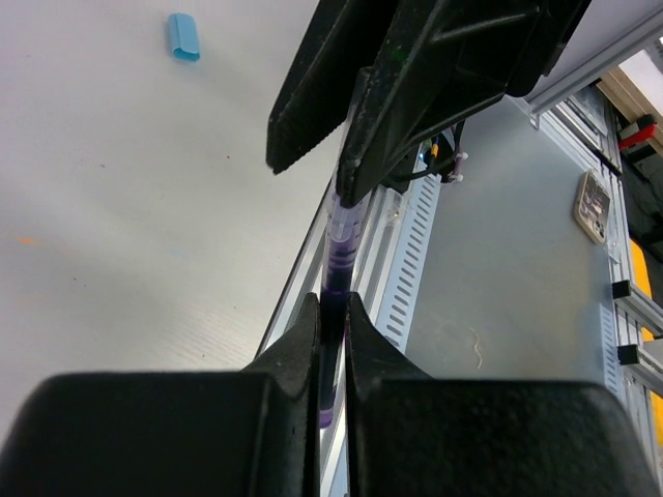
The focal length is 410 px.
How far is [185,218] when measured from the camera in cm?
30.9

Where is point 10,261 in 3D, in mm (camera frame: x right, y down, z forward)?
(-196, 6, 241)

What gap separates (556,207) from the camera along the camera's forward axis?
64.5 cm

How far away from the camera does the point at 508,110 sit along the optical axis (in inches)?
26.49

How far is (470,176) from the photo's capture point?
54.0 cm

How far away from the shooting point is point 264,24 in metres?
0.429

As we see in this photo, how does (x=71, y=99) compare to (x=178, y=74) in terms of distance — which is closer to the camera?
(x=71, y=99)

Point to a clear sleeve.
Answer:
(347,220)

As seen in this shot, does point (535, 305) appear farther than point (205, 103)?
Yes

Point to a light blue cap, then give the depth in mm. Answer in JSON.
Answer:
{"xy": [183, 35], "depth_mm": 348}

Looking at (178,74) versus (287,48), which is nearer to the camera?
(178,74)

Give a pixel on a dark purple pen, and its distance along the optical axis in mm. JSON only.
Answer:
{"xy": [337, 271], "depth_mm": 121}

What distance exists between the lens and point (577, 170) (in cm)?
74.3

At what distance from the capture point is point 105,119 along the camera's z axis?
0.987ft

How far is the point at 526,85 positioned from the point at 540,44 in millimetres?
11

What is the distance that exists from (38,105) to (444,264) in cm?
38.6

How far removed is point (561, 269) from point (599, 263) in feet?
0.419

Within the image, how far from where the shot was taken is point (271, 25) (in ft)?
1.426

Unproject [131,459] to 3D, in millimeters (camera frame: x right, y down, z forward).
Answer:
(-16, 16, 30)

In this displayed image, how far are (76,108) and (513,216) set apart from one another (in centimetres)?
51.4
